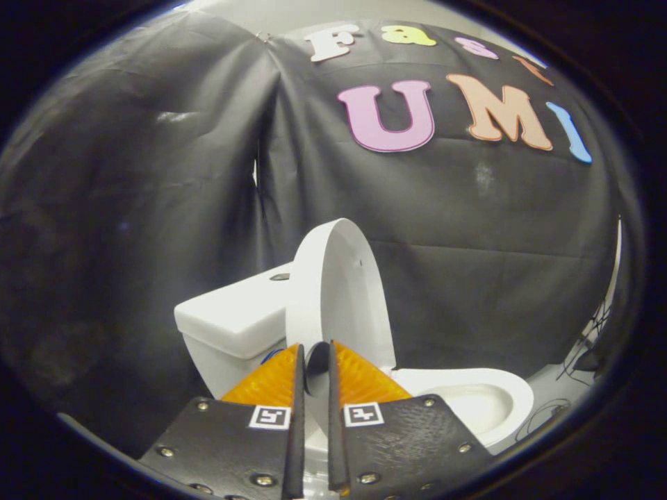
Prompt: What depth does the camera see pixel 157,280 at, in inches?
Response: 15.7 inches.

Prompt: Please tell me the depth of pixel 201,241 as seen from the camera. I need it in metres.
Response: 0.479 metres.

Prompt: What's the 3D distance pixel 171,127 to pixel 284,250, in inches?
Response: 21.1 inches.

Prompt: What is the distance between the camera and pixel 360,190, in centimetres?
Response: 72.3 centimetres.

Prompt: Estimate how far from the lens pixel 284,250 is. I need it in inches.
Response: 26.6 inches.

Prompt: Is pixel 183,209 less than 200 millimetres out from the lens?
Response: Nope.

